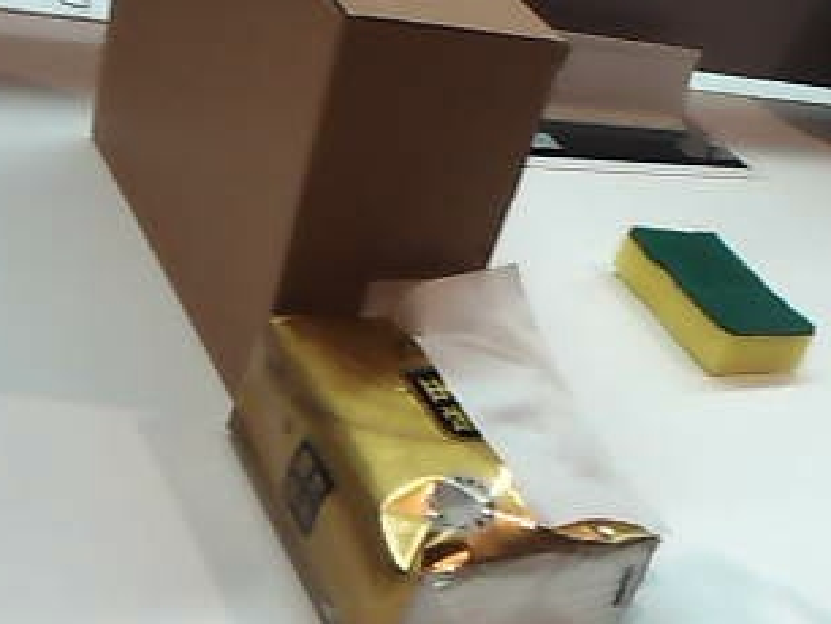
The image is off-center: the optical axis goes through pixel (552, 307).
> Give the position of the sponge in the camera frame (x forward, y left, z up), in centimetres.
(66.8, -8.8, 0.4)
